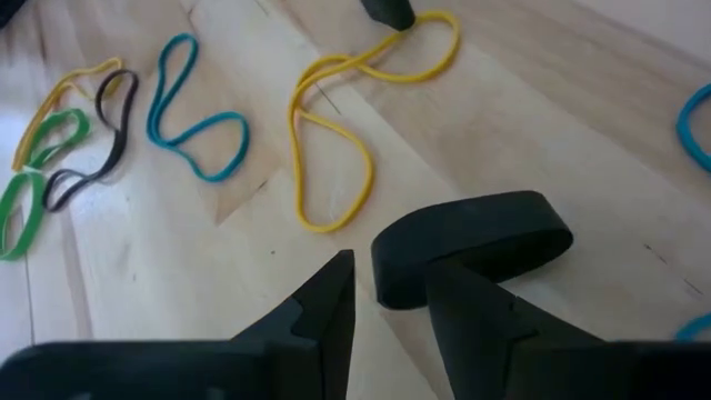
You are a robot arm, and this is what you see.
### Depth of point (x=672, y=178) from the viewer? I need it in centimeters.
9.9 centimeters

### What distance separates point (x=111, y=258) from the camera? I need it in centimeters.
19.2 centimeters

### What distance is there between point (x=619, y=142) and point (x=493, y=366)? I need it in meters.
0.084 meters

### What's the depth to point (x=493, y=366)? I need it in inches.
2.5 inches

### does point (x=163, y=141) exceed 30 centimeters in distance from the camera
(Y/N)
N

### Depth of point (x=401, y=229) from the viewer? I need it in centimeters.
10.8 centimeters

